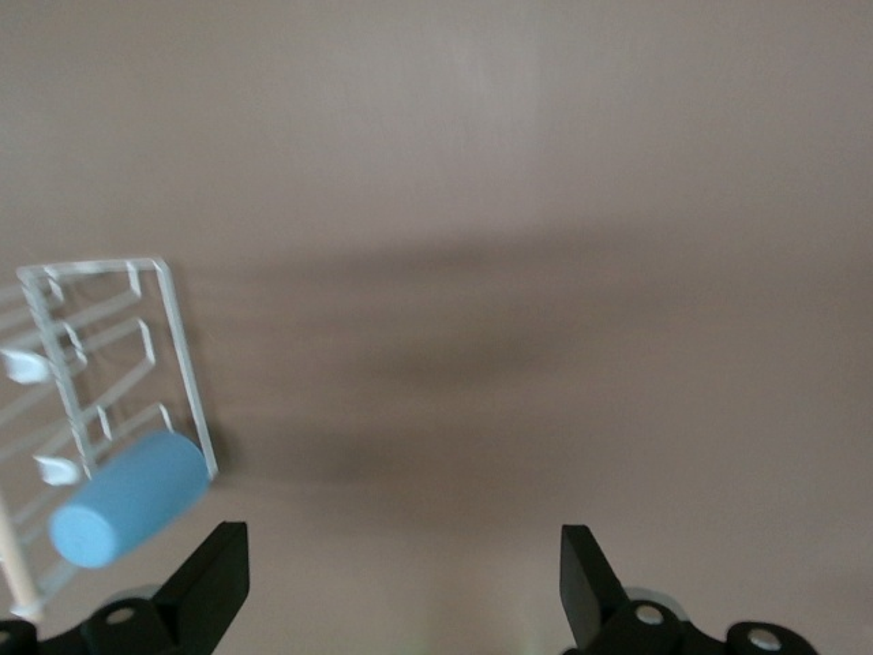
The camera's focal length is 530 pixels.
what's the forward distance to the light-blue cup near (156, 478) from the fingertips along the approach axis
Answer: 272 mm
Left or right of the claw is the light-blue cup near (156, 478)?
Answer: left
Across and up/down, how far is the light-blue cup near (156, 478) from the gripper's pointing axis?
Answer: left 230 mm and down 84 mm
